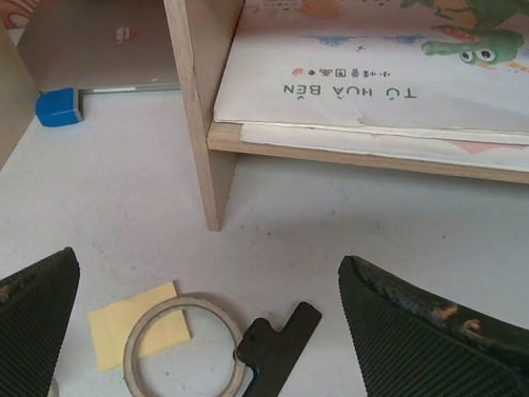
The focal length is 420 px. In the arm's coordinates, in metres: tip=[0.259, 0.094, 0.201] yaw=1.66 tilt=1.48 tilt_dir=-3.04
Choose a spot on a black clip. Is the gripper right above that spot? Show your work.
Black clip: at (271, 352)
Spot straight below the gripper: (236, 383)
Gap right in the image ~ 0.027 m
Gap up in the image ~ 0.022 m
Image right, in the arm's axes = (cos(yaw), sin(yaw)) = (cos(1.66), sin(1.66)) = (-0.089, 0.996)
Image up, in the arm's axes = (-sin(yaw), cos(yaw)) = (-0.996, -0.089)
Move = gap right * image right + gap up * image up = 0.027 * (-0.089, 0.996) + 0.022 * (-0.996, -0.089) = (-0.024, 0.025) m
Goal = tip + move = (0.259, 0.094) + (-0.024, 0.025) = (0.235, 0.119) m
Length of the move = sqrt((-0.024)**2 + 0.025**2) = 0.035 m
Lined up (within 0.02 m)? 0.035 >= 0.02, so no
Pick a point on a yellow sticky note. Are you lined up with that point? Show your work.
Yellow sticky note: at (112, 322)
Spot straight below the gripper: (236, 383)
Gap right in the image ~ -0.101 m
Gap up in the image ~ 0.050 m
Image right, in the arm's axes = (cos(yaw), sin(yaw)) = (cos(1.66), sin(1.66)) = (-0.089, 0.996)
Image up, in the arm's axes = (-sin(yaw), cos(yaw)) = (-0.996, -0.089)
Move = gap right * image right + gap up * image up = -0.101 * (-0.089, 0.996) + 0.050 * (-0.996, -0.089) = (-0.041, -0.105) m
Goal = tip + move = (0.259, 0.094) + (-0.041, -0.105) = (0.218, -0.011) m
Length of the move = sqrt((-0.041)**2 + (-0.105)**2) = 0.113 m
Lined up (within 0.02 m)? 0.113 >= 0.02, so no
